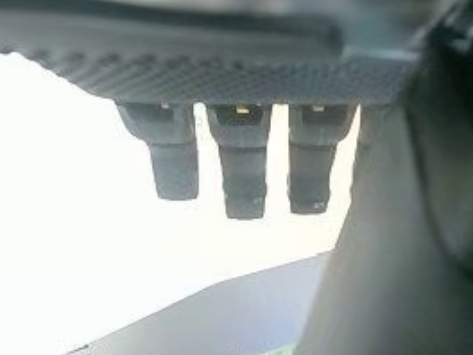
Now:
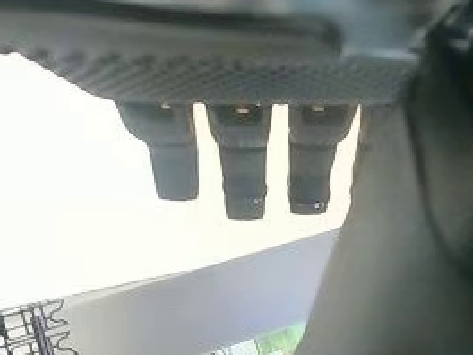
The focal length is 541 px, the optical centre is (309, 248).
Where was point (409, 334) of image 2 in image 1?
on the gripper
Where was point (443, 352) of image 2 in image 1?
on the gripper
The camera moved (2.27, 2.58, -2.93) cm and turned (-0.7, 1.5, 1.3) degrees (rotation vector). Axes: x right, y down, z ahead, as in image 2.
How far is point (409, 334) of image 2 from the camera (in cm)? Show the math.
Same point in image 1: it moves with the camera, so can't triangulate
Depth ~ 6.3 cm
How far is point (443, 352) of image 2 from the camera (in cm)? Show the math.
Same point in image 1: it moves with the camera, so can't triangulate
Depth ~ 6.2 cm
